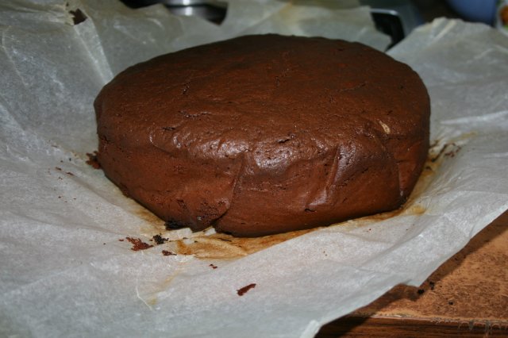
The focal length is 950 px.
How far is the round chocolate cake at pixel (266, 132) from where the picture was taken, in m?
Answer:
0.56 m, roughly.
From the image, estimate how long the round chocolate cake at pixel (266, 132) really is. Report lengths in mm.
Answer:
About 200 mm, I think.
